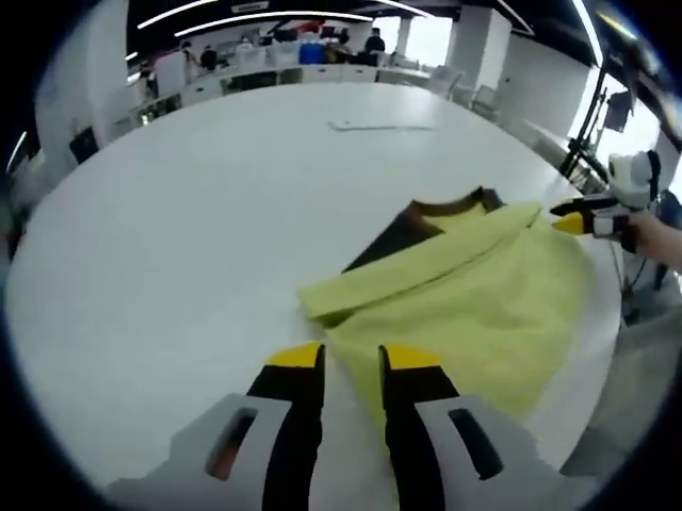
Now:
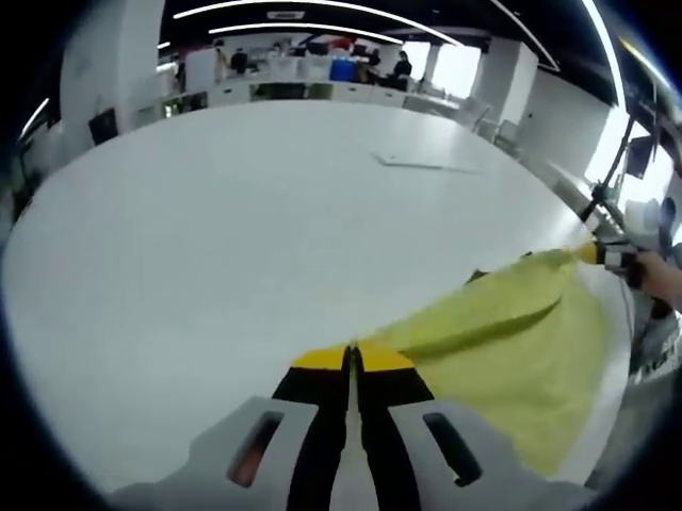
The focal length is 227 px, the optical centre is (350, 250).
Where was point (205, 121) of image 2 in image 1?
[179, 122]
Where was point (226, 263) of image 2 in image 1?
[205, 222]
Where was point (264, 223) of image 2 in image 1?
[234, 189]
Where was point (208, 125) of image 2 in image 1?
[184, 123]
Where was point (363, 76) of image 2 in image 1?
[333, 56]
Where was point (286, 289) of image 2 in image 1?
[250, 231]
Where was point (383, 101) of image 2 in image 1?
[354, 78]
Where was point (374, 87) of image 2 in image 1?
[344, 66]
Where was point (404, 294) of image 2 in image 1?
[347, 225]
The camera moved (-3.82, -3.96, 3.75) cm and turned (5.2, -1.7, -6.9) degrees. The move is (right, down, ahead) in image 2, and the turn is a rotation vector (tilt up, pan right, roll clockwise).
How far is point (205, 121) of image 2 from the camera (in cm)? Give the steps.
In image 1: (179, 122)
Lens distortion: too large to triangulate
Depth ≈ 46.6 cm
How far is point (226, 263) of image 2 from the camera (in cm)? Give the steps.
In image 1: (205, 222)
Lens distortion: too large to triangulate
Depth ≈ 17.1 cm
